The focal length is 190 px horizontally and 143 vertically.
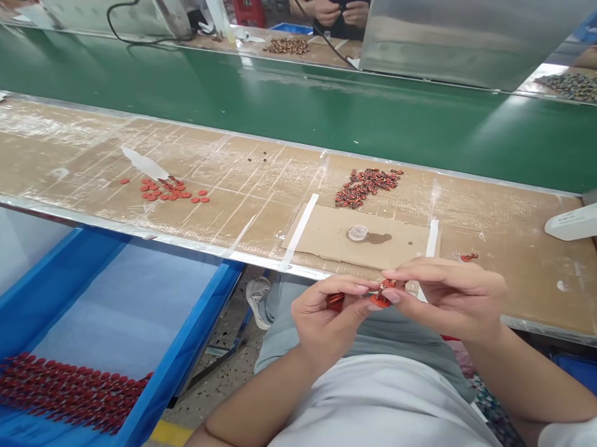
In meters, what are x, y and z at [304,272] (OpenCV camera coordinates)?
(0.013, 0.121, 0.360)

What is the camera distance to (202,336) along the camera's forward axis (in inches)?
20.77

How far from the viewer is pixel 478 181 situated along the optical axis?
0.44 metres

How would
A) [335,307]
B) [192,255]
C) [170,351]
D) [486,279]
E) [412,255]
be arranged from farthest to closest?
[192,255] > [170,351] > [412,255] > [335,307] > [486,279]

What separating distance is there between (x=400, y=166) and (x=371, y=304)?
47.3 centimetres

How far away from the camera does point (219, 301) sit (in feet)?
1.84

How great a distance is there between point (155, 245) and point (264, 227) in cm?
48.0

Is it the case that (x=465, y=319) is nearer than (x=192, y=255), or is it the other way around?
(x=465, y=319)

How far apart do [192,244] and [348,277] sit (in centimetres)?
35.3

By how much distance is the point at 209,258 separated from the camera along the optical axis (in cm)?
64.6

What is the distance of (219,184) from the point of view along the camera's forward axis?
0.50m

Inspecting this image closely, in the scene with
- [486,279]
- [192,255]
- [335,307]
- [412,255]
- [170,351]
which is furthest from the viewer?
[192,255]

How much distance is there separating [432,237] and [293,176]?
365 millimetres

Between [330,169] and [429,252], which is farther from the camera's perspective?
[330,169]

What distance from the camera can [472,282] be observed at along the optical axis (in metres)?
0.13

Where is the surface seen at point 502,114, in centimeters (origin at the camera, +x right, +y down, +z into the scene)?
(73.0, -52.2, 62.1)

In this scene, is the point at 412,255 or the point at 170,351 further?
the point at 170,351

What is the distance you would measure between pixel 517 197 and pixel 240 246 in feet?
2.16

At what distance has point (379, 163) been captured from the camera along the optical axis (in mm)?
491

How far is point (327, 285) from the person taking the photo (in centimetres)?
18.1

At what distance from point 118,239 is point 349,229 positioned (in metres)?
0.75

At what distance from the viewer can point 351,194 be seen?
43.8cm

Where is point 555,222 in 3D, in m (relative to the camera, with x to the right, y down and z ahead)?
(0.538, -0.003, 0.338)
